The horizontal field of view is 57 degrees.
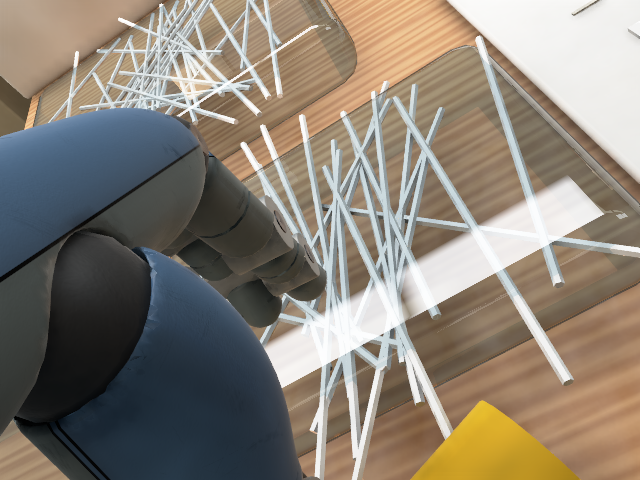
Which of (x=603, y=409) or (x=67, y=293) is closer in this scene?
(x=67, y=293)

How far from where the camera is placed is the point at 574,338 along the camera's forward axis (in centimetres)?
41.6

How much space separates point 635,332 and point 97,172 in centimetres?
38.2

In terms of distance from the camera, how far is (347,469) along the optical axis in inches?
17.40

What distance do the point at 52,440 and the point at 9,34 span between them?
1.353m

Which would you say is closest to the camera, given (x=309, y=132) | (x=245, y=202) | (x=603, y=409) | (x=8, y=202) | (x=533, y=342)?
(x=8, y=202)

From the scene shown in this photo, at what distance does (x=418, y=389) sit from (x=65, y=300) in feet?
1.020

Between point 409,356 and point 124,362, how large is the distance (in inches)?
12.14

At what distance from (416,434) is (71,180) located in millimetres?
367

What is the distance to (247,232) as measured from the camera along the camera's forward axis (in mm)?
236

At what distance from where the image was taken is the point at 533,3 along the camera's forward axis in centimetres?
62.4

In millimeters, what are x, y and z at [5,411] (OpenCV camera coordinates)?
(-49, 27, 92)

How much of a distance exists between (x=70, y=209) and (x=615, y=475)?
0.361m

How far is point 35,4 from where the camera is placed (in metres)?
1.208

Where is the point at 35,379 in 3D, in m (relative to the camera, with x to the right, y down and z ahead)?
(-0.048, 0.024, 0.101)

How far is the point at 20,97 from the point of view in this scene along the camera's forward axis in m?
2.370

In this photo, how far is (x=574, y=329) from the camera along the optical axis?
16.53 inches

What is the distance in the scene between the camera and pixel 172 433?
11.5 centimetres

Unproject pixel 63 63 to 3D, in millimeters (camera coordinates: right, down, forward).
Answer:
(-560, -386, 1298)

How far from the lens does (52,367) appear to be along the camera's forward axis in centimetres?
10.4

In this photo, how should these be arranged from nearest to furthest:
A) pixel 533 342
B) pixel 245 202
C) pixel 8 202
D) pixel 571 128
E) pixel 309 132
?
pixel 8 202 → pixel 245 202 → pixel 533 342 → pixel 571 128 → pixel 309 132

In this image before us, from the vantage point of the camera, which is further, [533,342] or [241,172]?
[241,172]

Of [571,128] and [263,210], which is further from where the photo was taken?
[571,128]
